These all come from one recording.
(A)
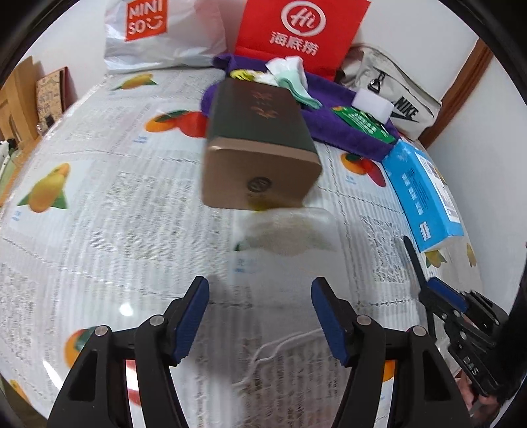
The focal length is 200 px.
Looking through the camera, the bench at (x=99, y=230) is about 120 mm away.
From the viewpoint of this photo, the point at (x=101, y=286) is 105 mm away.
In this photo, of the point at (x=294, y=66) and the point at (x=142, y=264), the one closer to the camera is the point at (x=142, y=264).
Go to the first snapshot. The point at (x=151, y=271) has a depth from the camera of 121 mm.
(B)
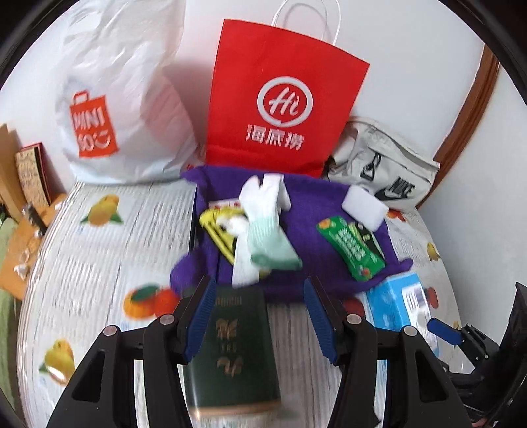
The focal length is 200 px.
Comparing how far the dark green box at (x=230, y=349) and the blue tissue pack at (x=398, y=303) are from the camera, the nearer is the dark green box.
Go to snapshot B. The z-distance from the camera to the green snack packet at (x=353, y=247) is 300 mm.
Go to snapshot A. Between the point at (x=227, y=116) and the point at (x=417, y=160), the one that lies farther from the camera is the point at (x=417, y=160).
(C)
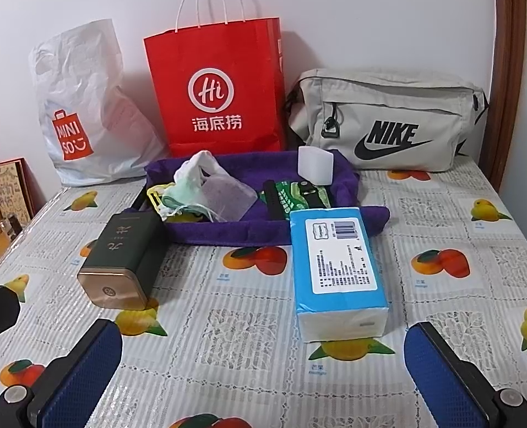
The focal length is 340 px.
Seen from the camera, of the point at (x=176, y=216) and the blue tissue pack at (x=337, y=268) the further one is the point at (x=176, y=216).
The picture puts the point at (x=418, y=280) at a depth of 381 mm.
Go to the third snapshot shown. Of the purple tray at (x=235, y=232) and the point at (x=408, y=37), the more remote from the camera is the point at (x=408, y=37).
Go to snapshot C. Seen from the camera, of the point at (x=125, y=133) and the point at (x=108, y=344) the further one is the point at (x=125, y=133).
